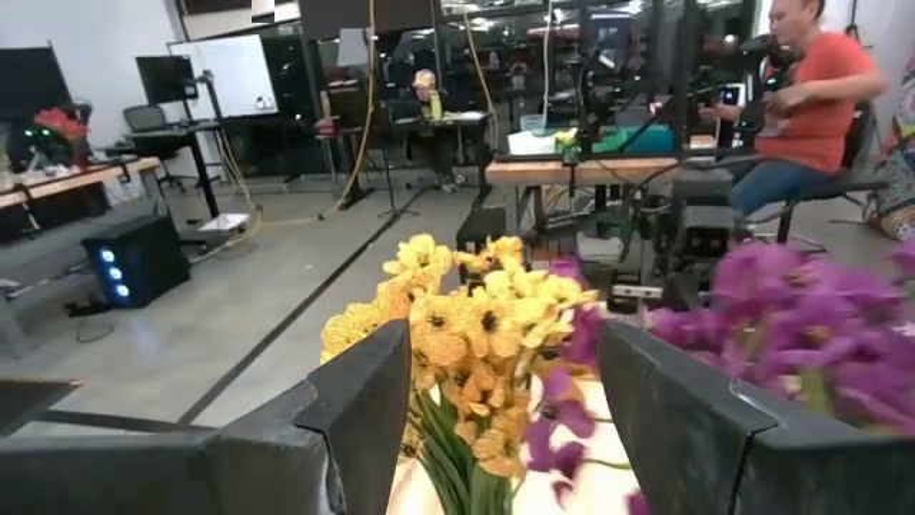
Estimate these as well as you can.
What is the current distance between the fingertips and the yellow clustered flower?
Around 4.0 inches.
